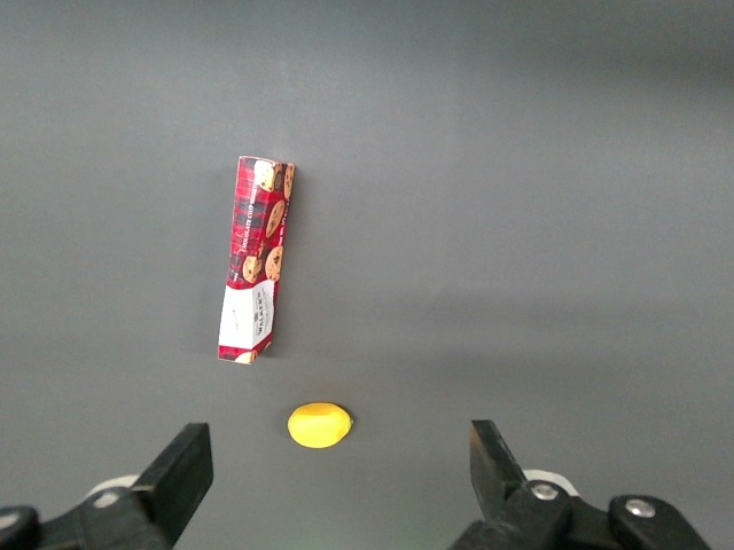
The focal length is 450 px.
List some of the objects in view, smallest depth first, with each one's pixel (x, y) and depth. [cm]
- red cookie box: [263, 186]; 46.2 cm
- yellow lemon: [320, 424]; 56.7 cm

